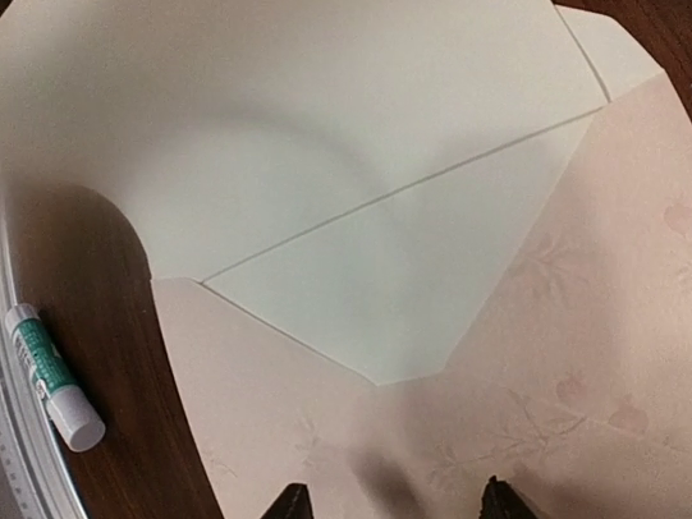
- Would cropping away the left half of the photo leave the part of the paper at (601, 385) in it?
- yes
- Tapping the paper at (601, 385) on its left edge sends it which way, toward the centre or away from the centre of the image?
- away from the centre
